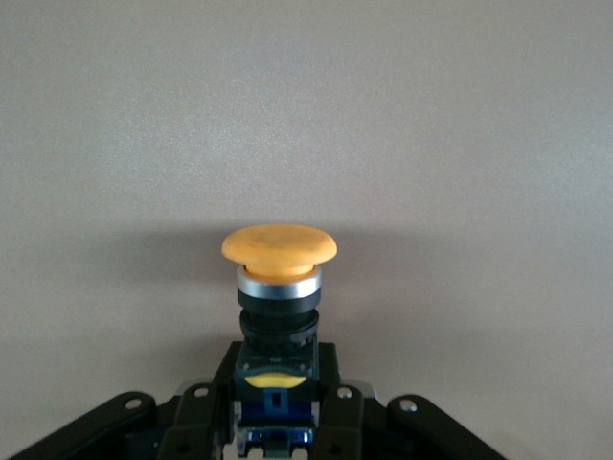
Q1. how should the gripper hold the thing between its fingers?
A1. grip it firmly around the body and avoid pressing down on the top.

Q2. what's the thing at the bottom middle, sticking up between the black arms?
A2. a push button with a mushroom-shaped top

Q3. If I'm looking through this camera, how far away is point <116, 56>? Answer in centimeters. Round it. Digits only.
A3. 18

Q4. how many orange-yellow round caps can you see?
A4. just one

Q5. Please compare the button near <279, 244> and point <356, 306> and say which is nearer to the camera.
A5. button near <279, 244>

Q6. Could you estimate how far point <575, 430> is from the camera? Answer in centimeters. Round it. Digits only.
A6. 23

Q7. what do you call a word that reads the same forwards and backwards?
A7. it's called a palindrome, like 'level'.

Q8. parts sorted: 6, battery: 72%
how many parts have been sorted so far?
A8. 6 parts

